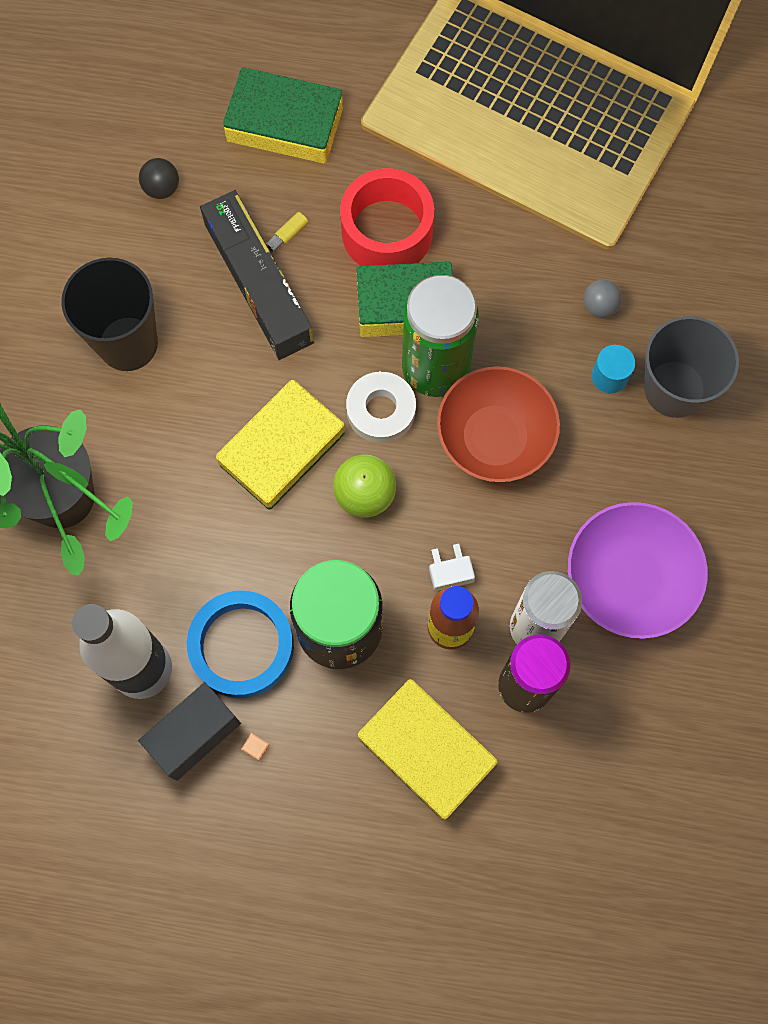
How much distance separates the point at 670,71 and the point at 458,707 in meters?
0.732

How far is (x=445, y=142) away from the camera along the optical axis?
1.423 metres

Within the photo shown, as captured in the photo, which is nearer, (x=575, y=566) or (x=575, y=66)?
(x=575, y=566)

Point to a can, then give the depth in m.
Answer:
(534, 673), 1.139 m

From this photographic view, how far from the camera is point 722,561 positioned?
1305 mm

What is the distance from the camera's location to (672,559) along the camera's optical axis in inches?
51.06

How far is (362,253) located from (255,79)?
0.239 m

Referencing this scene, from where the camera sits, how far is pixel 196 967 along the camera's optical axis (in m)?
1.198

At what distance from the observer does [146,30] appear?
147.7cm

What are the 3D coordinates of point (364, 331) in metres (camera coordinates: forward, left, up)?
(1.357, 0.020, 0.188)

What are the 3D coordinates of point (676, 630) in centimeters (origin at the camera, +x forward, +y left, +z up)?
(128.6, -28.9, -11.7)

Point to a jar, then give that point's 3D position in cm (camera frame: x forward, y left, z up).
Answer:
[337, 614], at (116.7, 4.2, -9.2)

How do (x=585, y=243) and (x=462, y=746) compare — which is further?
(x=585, y=243)

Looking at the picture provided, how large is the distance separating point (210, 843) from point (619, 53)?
947 mm

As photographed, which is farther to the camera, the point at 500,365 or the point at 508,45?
the point at 508,45

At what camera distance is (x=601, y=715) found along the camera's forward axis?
4.142ft

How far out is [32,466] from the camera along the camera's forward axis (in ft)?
3.988

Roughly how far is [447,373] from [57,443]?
0.385 meters

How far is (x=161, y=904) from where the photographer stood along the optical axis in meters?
1.214
